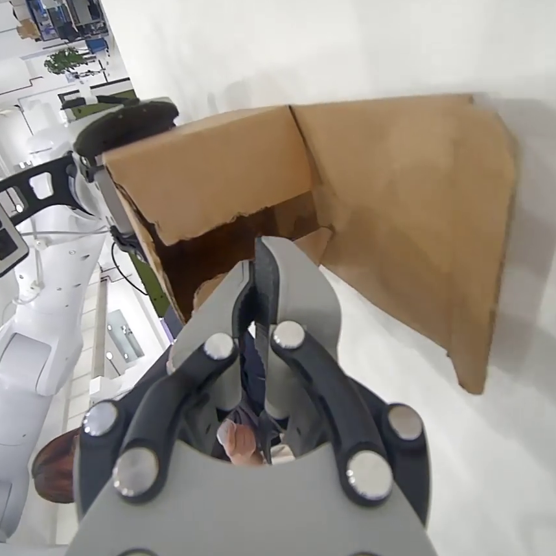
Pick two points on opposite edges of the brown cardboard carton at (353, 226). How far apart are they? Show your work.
Actual size ≈ 12.6 cm
Edges: (120, 192), (504, 249)
Size in the image = √((504 - 120)² + (249 - 192)²) = 388 px
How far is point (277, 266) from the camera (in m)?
0.102
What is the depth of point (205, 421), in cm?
7.7
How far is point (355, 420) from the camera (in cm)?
6.3
